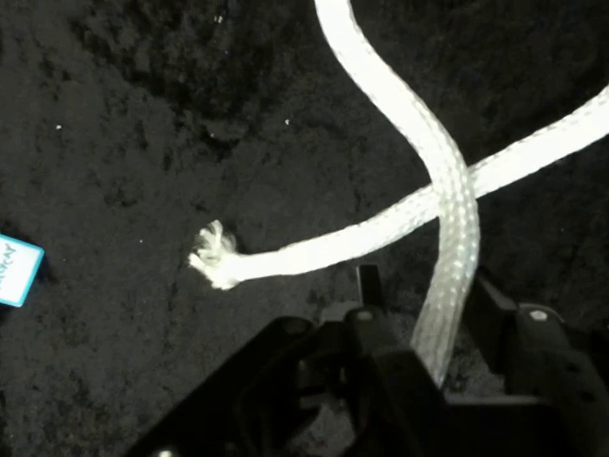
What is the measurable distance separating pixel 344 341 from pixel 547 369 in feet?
0.163

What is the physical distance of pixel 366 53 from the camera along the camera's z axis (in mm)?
180

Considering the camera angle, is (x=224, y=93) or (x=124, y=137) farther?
(x=124, y=137)

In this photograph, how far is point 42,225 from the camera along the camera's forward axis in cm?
26.0

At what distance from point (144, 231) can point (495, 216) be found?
0.559 ft

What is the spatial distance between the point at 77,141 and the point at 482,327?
0.694 ft

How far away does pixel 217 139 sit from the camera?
0.221m

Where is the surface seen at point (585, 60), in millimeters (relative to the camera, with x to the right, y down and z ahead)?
(108, -64, 171)

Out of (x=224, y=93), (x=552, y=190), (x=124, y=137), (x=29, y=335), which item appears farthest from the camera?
(x=29, y=335)

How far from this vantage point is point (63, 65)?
23.6cm

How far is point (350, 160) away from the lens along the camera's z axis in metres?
0.207

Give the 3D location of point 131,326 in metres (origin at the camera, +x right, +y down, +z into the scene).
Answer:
(-0.093, 0.053, 0.259)

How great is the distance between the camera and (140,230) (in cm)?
24.5

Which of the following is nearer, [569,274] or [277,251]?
[569,274]

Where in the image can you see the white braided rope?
(455,229)

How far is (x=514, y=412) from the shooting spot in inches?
3.54

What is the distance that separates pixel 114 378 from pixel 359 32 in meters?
0.223

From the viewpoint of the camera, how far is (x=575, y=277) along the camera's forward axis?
0.189m
